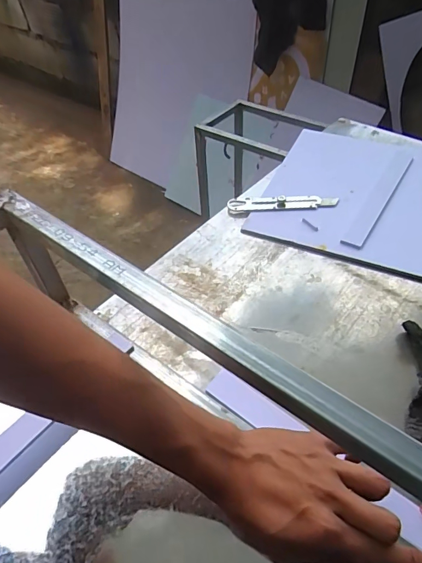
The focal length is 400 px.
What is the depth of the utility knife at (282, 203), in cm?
58.0
